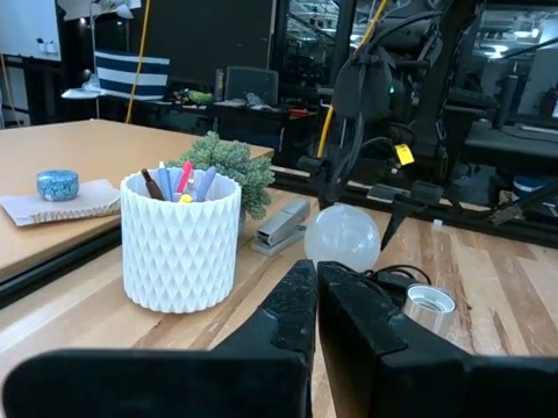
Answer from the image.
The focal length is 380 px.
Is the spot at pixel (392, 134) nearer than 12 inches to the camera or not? No
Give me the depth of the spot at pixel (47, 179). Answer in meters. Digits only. 0.593
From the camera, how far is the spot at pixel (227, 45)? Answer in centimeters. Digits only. 337.3
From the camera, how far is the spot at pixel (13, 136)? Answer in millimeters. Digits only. 1002
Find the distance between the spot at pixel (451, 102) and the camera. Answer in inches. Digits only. 40.9
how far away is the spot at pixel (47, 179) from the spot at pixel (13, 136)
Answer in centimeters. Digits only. 56.0
